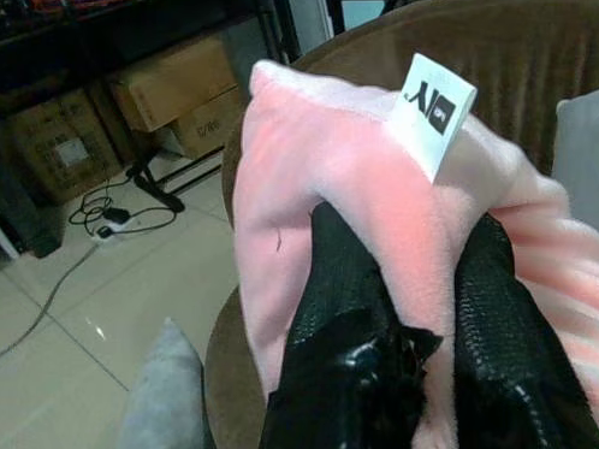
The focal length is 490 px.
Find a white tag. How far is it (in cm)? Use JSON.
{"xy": [433, 104], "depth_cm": 7.2}
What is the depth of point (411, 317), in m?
0.060
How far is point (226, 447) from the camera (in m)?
0.585
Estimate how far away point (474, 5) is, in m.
0.774
